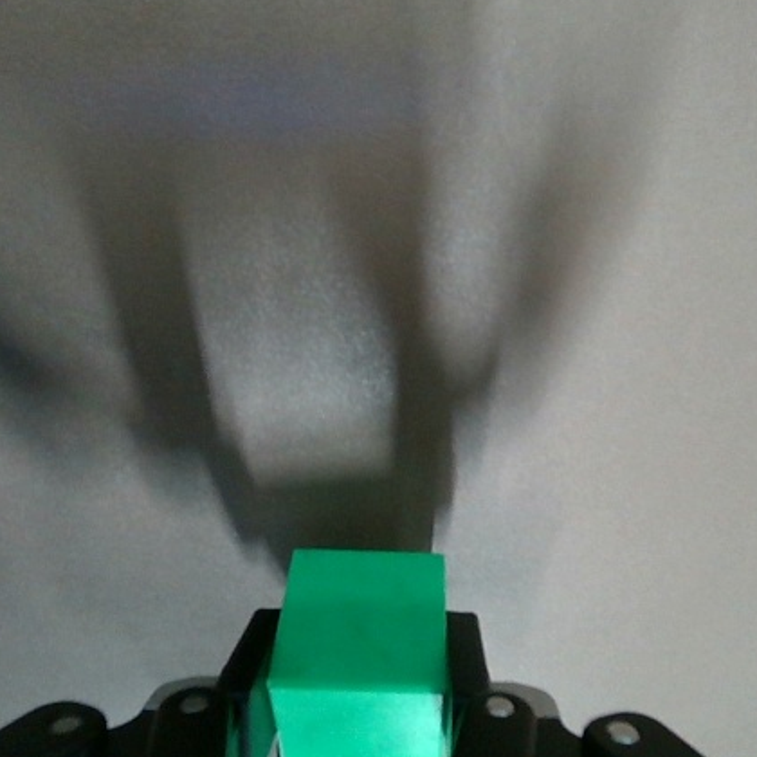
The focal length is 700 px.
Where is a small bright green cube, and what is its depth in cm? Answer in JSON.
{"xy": [359, 678], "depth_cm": 13.0}
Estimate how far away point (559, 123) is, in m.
0.109
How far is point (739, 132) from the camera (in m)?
0.113
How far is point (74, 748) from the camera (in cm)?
10.5
